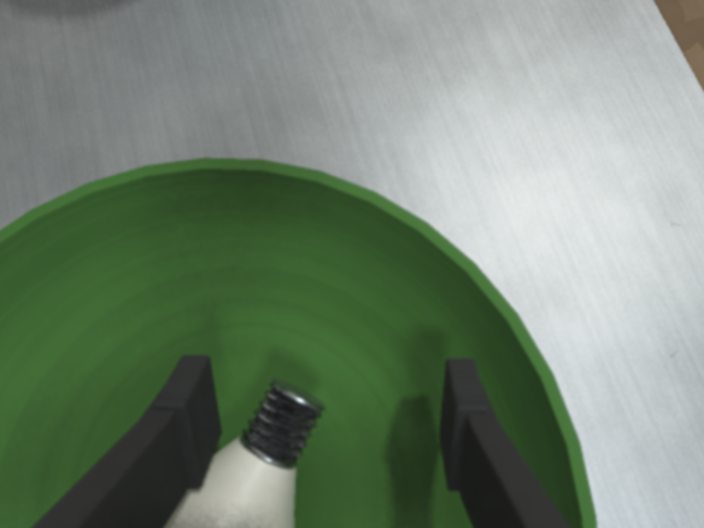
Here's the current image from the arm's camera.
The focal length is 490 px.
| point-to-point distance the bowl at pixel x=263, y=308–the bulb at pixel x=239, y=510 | 2.2 inches |
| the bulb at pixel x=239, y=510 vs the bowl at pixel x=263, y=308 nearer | the bulb |
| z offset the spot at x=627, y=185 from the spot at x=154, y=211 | 0.8 inches |
